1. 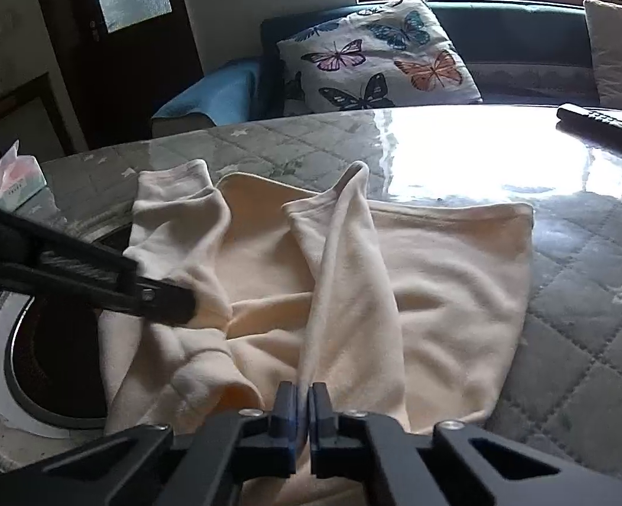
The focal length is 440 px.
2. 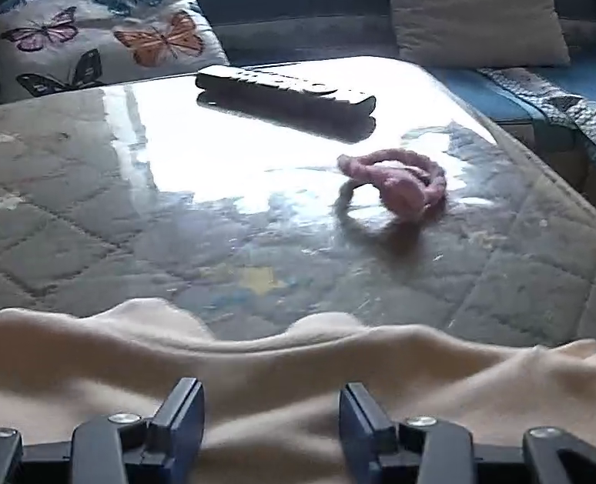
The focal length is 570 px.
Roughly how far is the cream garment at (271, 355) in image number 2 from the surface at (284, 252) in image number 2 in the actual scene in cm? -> ~12.3 centimetres.
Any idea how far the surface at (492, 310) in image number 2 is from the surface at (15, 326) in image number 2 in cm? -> ~19.0 centimetres.
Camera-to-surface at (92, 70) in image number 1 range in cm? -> ~222.2 centimetres.
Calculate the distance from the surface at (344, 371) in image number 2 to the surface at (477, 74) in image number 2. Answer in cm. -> ~162.4 centimetres.
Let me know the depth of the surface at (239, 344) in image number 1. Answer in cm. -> ~20.2 centimetres.
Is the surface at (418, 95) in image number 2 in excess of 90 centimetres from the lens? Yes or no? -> No.
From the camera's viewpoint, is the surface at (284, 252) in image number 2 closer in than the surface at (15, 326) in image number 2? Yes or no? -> No.
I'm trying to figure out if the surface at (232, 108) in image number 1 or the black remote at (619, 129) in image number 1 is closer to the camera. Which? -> The black remote at (619, 129) in image number 1.
